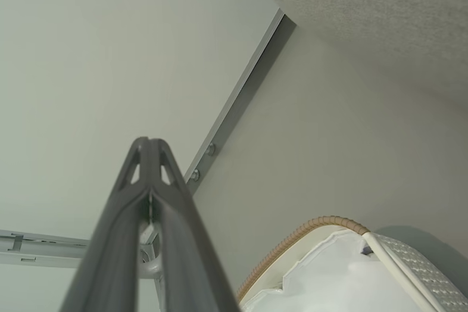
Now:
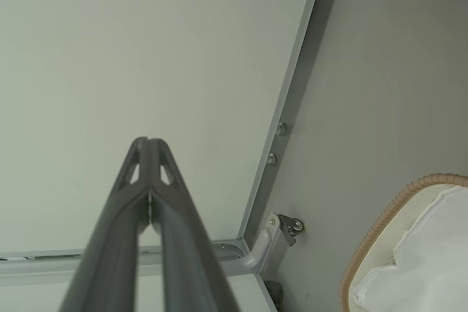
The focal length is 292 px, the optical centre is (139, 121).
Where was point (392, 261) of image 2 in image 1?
[280, 286]
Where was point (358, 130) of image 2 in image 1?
[275, 165]
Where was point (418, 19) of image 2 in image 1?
[348, 82]
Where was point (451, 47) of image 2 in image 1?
[367, 113]
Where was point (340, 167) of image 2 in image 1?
[253, 194]
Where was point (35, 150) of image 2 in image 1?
out of view
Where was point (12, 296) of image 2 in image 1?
out of view
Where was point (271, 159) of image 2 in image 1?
[195, 174]
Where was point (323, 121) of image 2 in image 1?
[248, 150]
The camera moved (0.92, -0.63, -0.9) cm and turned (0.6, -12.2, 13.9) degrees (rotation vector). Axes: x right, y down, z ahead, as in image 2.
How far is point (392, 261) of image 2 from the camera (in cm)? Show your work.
Match in image 1: (280, 286)
Lens distortion: too large to triangulate
Depth ≈ 38.2 cm
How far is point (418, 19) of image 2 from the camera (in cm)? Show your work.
Match in image 1: (348, 82)
Lens distortion: too large to triangulate
Depth ≈ 44.9 cm
